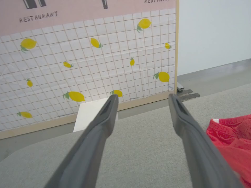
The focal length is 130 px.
Question: For this image, determine the depth of the point at (175, 50). Answer in millimetres. Tell me briefly.
Answer: I'd say 775 mm.

Question: What's the distance to the point at (9, 170) from the camera position in millimetres? Tell me briefly.
Answer: Close to 331 mm.

Question: The lemon-patterned panel at (76, 65) farther than the point at (225, 116) by in millimetres? Tell me briefly.
Answer: Approximately 425 mm.

